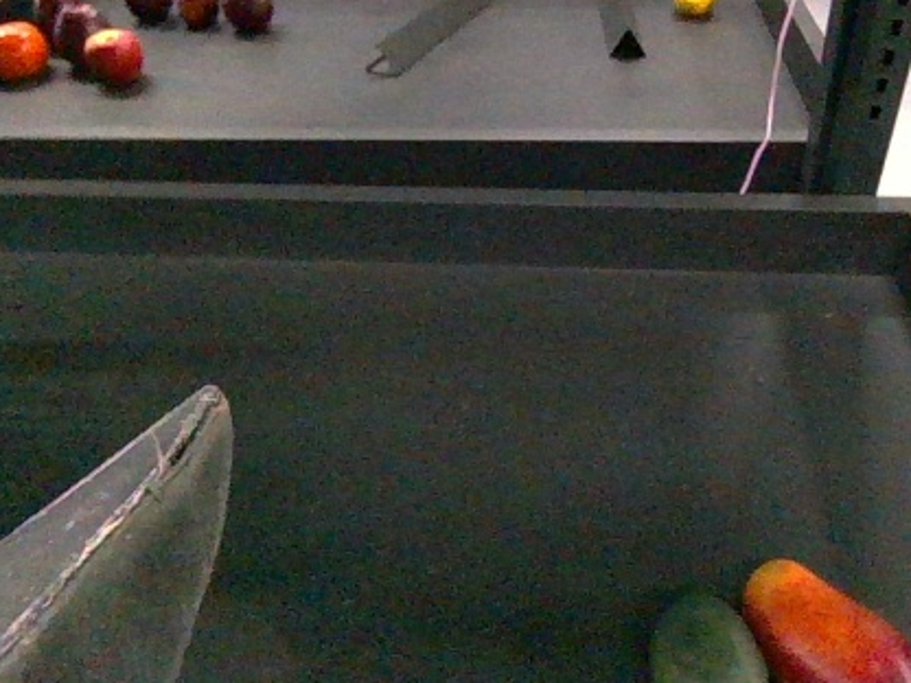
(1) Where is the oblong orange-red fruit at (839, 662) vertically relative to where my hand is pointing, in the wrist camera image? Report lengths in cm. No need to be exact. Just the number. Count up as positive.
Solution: -35
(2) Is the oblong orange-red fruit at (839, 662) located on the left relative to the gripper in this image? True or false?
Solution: false
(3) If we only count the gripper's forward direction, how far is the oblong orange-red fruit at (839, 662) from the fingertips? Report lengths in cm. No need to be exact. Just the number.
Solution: 20
